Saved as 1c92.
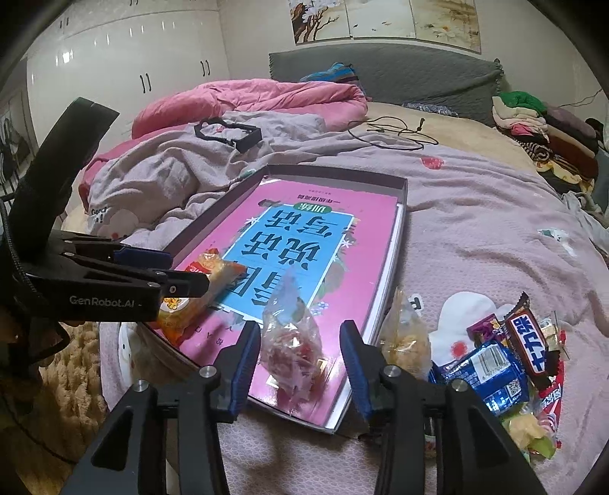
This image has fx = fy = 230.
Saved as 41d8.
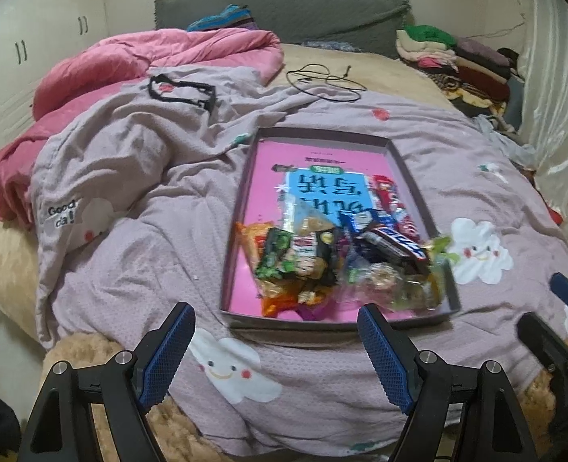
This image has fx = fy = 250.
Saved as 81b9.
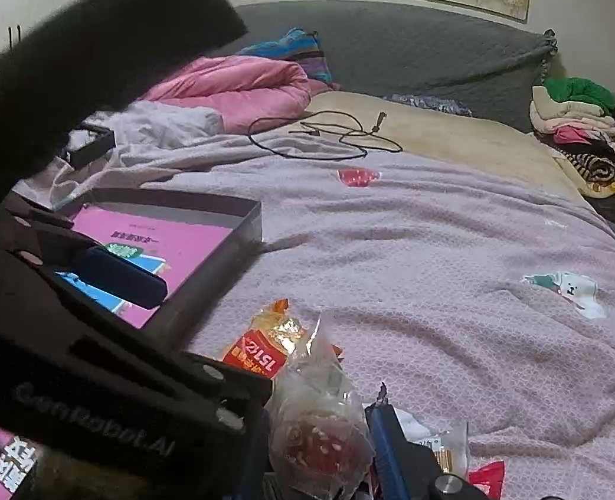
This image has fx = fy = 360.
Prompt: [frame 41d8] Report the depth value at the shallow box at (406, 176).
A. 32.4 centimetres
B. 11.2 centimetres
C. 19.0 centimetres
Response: A

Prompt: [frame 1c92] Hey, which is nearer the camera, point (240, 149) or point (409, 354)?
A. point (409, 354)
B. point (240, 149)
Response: A

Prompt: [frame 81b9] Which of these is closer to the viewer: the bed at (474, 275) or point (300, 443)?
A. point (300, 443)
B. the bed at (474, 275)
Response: A

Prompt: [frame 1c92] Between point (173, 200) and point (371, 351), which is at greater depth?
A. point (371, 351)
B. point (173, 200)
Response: B

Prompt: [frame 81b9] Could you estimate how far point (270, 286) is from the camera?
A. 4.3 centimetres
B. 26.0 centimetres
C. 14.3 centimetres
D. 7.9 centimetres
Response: B

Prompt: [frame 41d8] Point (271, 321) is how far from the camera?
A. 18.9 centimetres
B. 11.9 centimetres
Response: A

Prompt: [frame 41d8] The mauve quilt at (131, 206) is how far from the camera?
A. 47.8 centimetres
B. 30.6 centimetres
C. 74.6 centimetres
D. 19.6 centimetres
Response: B

